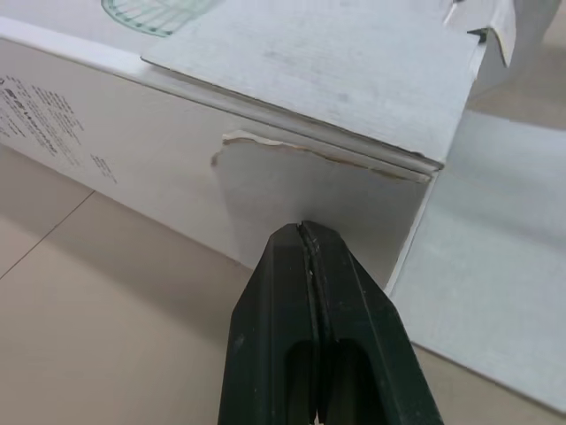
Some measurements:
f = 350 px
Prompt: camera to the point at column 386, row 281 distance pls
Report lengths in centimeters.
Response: The camera is 10.6 cm from the point at column 386, row 281.

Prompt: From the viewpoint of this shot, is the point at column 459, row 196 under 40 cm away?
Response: Yes

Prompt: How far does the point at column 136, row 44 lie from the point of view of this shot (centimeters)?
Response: About 10.0 cm from the camera.

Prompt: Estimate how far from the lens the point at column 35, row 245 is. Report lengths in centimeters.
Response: The depth is 17.7 cm.

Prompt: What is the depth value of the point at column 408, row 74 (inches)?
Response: The camera is 3.3 in from the point at column 408, row 74.

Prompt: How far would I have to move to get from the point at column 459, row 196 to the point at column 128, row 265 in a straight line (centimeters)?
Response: Around 16.4 cm.

